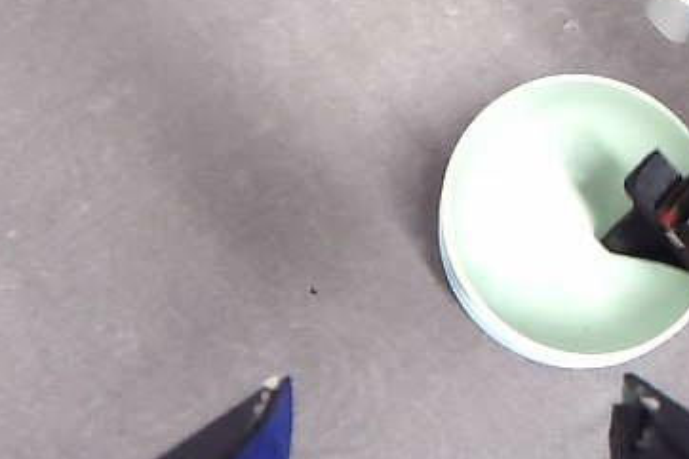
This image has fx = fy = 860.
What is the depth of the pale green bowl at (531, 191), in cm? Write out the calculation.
True size ~ 14.3 cm
Opposite edges: (571, 366), (576, 75)
Apparent size = sqrt((576 - 571)**2 + (366 - 75)**2) = 291 px
Depth = focal length * true size / apparent size = 860 * 14.3 / 291 = 42.3 cm
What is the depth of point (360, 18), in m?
0.536
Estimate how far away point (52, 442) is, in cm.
43.6
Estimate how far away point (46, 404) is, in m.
0.442
